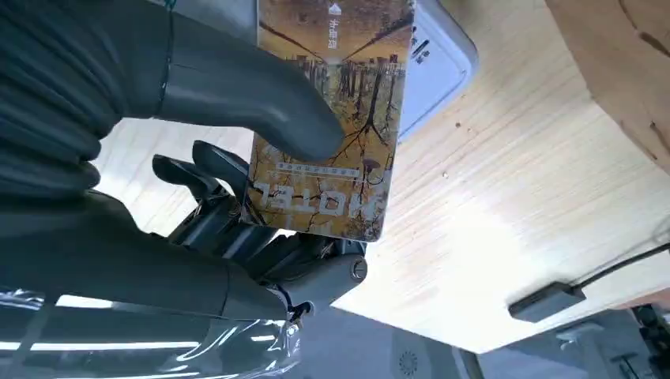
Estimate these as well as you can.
[request] Please verify whether the lens is less than 27 cm from the card. Answer "NOT_FOUND" if you can't see it.
[reply] yes
[request] distance from camera to the spot at [396, 91]? Use cm. Number only.
[reply] 11
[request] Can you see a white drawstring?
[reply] no
[request] How far away does the spot at [551, 189] sit from the point where this was shot? Use cm. Number only.
[reply] 26
